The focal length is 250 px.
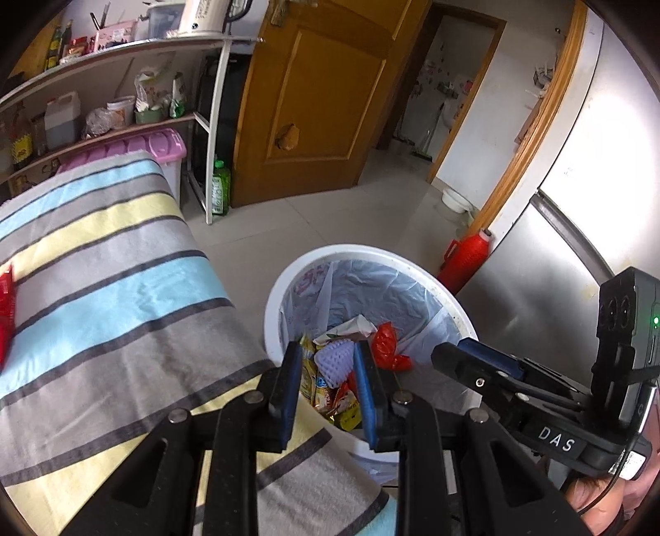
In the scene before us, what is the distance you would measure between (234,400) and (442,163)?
8.327ft

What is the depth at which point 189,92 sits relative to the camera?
726 mm

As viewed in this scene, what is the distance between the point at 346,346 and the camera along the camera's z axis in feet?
1.151

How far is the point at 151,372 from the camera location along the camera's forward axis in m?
0.108

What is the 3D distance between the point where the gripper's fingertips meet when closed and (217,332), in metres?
0.065

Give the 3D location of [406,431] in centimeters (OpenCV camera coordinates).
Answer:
(2.4, 4.5, 6.4)

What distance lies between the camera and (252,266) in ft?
2.868

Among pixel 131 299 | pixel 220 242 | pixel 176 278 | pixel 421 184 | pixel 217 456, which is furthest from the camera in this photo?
pixel 421 184

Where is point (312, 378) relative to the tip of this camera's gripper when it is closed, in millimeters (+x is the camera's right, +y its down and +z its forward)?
(-19, 97, 203)

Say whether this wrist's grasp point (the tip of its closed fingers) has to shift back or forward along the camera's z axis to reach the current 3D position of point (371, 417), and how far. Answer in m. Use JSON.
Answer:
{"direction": "back", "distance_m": 0.057}

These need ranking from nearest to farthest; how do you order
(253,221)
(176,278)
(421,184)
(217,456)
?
(217,456) < (176,278) < (253,221) < (421,184)

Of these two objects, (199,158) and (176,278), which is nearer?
(176,278)

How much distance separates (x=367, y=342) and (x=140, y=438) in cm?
12.7

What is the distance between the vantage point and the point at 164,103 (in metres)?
0.646

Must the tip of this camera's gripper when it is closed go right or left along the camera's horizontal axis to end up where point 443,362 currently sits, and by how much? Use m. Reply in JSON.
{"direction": "right", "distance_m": 0.073}

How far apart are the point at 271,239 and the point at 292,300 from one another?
771 millimetres

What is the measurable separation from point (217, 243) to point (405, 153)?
2.736 meters

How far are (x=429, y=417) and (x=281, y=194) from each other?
1242mm

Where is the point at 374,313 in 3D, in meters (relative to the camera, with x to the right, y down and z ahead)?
(0.072, 0.045, 0.374)

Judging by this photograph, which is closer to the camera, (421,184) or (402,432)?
(402,432)

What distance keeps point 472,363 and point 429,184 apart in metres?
2.476

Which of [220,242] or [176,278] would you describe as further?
[220,242]

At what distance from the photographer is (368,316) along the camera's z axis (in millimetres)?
381

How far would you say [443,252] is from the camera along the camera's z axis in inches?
53.79

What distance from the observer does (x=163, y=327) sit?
0.128m

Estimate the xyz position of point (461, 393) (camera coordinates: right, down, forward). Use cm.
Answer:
(14.9, 12.3, 23.3)

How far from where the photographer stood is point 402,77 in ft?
6.111
